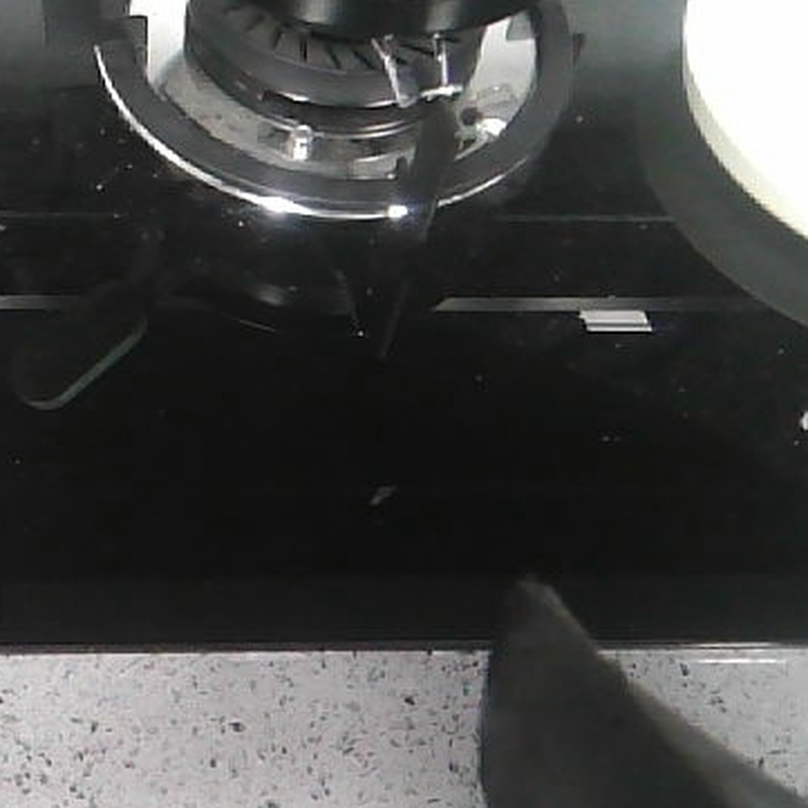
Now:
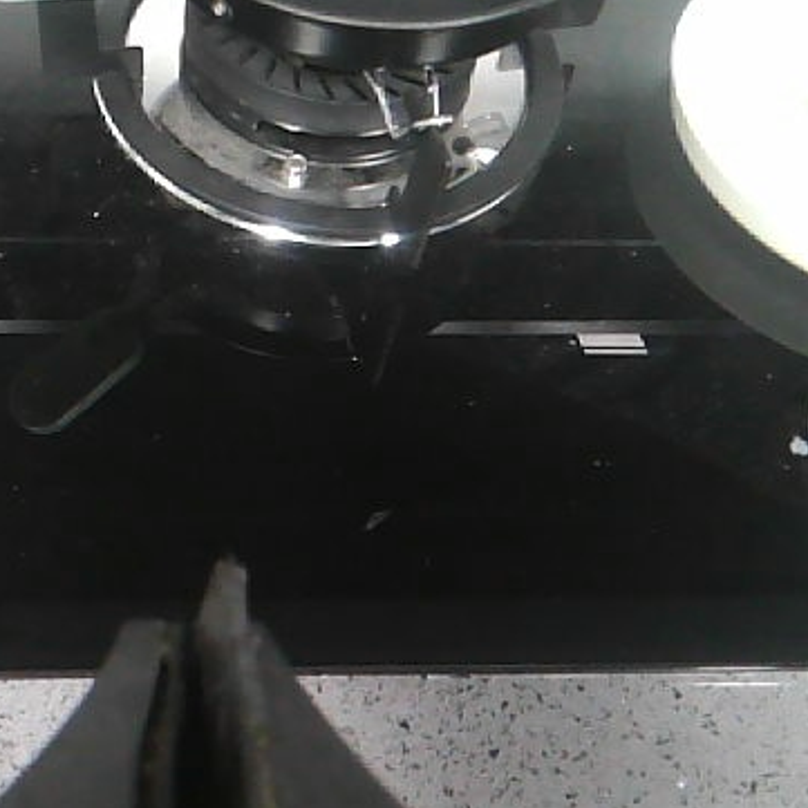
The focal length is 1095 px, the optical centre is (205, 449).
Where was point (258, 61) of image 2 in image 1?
[264, 29]
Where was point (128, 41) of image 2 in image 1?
[132, 9]
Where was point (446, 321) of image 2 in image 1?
[450, 297]
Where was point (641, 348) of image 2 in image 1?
[645, 325]
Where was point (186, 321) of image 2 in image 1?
[190, 294]
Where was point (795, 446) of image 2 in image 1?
[806, 422]
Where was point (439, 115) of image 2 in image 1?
[448, 84]
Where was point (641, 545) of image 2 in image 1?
[649, 521]
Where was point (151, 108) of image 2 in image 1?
[154, 78]
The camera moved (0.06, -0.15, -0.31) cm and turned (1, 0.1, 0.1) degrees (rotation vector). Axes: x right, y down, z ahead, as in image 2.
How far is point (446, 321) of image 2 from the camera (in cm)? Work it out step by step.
In image 1: (450, 297)
Lens distortion: small
Without the rotation = (450, 297) rotated by (-1, -0.1, -0.1) degrees = (447, 316)
Disparity in y = 316 − 321 = -5 px, too small to triangulate
Depth ≈ 37.0 cm
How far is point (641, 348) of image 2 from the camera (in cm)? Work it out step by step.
In image 1: (645, 325)
Lens distortion: small
Without the rotation = (645, 325) rotated by (-1, -0.1, -0.1) degrees = (642, 344)
Disparity in y = 344 − 348 = -4 px, too small to triangulate
Depth ≈ 36.8 cm
